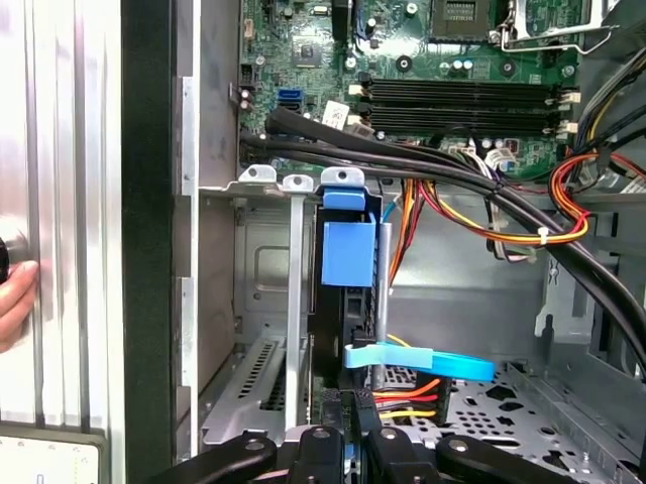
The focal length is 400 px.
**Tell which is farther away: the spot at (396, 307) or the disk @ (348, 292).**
Of the pair the spot at (396, 307) and the disk @ (348, 292), the one farther out is the spot at (396, 307).

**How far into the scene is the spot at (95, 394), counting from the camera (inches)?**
From where the picture was taken, the spot at (95, 394) is about 13.4 inches away.

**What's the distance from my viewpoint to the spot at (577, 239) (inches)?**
From the lens, the spot at (577, 239) is about 8.5 inches away.

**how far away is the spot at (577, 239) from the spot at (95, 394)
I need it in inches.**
The straight-line distance between the spot at (95, 394) and the spot at (577, 239) is 15.0 inches.

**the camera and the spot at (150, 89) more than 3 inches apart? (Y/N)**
Y

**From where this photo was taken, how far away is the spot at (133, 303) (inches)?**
From where the picture was taken, the spot at (133, 303) is about 5.9 inches away.

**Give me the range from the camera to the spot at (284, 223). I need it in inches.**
In this image, the depth of the spot at (284, 223) is roughly 12.5 inches.

